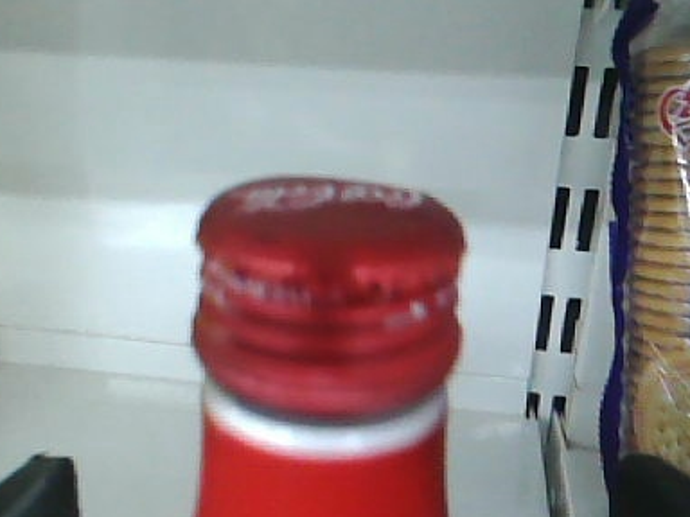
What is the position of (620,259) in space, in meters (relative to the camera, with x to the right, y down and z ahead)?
(0.099, 0.000, 0.319)

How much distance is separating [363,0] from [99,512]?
0.729 feet

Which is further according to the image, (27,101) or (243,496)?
(27,101)

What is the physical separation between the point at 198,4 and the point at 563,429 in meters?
0.25

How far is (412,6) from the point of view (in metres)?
0.36

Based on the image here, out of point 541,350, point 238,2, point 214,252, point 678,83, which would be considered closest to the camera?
point 214,252

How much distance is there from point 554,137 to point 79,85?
0.676 feet

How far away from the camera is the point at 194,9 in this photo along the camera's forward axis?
14.79 inches

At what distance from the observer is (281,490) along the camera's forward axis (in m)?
0.10

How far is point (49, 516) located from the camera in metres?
0.10

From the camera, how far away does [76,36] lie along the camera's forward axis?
0.39 meters

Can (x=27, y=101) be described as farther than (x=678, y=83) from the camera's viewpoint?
Yes

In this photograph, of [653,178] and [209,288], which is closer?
[209,288]

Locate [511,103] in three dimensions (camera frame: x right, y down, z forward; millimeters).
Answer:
(69, -64, 368)

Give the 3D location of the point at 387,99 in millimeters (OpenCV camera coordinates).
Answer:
(18, -67, 376)

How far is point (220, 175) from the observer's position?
15.75 inches

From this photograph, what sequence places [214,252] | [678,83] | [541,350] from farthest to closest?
[541,350], [678,83], [214,252]

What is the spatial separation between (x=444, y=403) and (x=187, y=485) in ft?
0.82

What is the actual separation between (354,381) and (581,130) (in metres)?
0.30

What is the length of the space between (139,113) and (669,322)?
23.8 centimetres

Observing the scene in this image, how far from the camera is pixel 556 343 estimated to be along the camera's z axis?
40.4 centimetres

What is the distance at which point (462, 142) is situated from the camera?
0.38m

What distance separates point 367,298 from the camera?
0.300ft
